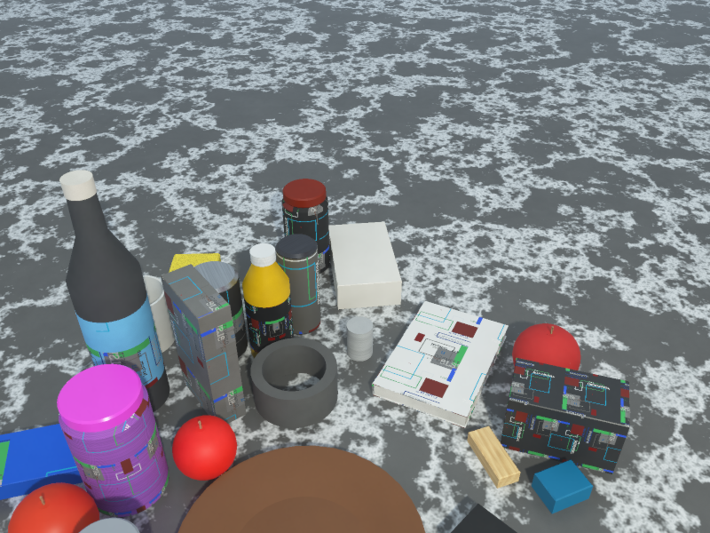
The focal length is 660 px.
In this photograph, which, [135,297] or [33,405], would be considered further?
[33,405]

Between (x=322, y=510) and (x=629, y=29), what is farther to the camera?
(x=629, y=29)

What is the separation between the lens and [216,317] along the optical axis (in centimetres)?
68.4

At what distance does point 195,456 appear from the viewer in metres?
0.68

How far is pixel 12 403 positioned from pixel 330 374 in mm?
388

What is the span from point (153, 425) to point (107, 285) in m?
0.15

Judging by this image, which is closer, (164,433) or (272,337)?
(164,433)

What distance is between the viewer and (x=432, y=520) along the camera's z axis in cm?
67.6

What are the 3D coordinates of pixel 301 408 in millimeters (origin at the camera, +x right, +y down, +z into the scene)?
(-61, 160, 753)

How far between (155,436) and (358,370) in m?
0.28

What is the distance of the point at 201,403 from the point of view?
79.2 centimetres

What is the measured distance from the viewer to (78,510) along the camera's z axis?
24.21 inches

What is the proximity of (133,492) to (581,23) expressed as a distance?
74.77 inches

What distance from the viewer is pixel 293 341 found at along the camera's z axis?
2.688 feet

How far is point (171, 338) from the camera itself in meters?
0.88

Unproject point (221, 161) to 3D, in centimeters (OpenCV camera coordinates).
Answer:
(-26.3, -20.7, 130.6)

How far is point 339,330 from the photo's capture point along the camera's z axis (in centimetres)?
90.6
